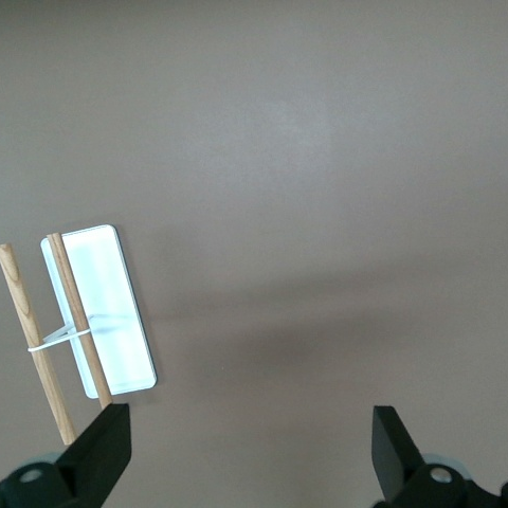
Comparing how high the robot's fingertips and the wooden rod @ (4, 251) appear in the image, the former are lower.
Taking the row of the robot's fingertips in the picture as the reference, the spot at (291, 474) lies below it.
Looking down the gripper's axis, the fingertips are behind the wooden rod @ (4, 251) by 27 centimeters.
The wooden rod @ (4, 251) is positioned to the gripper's left.
